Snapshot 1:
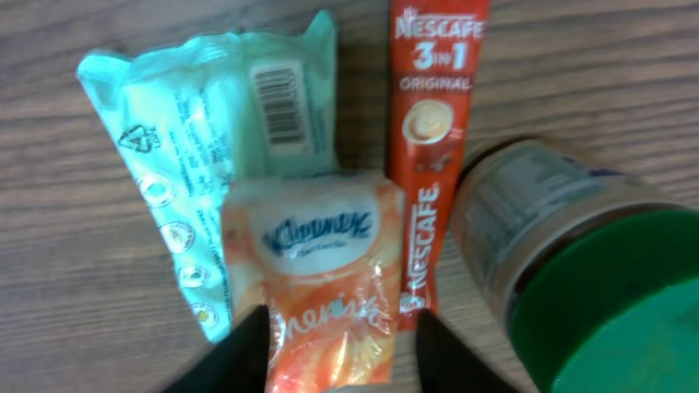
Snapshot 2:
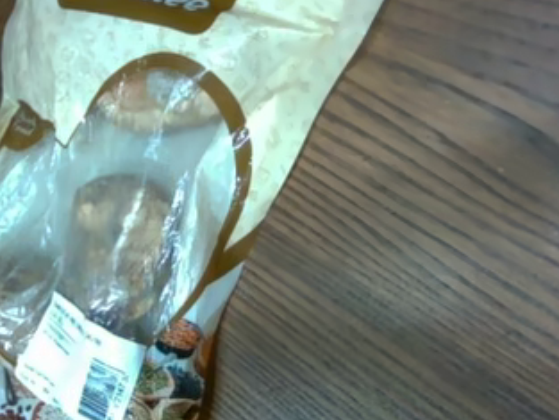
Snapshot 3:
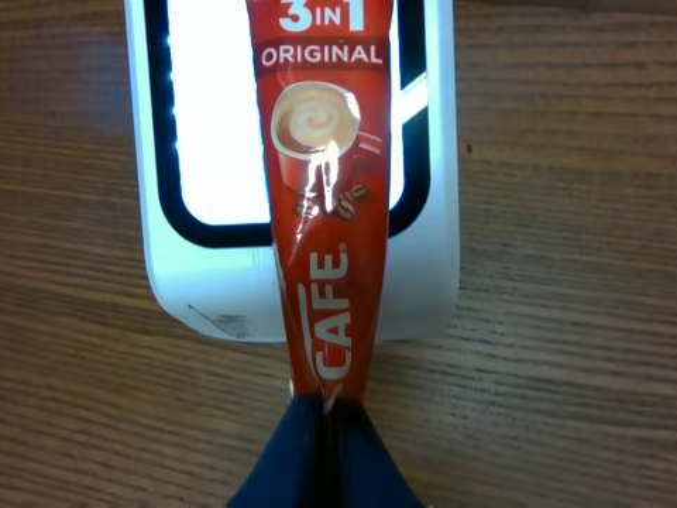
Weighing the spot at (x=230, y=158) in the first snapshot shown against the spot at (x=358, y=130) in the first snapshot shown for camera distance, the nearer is the spot at (x=230, y=158) in the first snapshot shown.
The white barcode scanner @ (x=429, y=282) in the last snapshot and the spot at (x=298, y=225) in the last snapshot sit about 51 millimeters from each other.
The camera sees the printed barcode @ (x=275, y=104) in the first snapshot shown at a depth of 113 millimeters.
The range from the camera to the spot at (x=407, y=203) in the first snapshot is 140 millimeters.
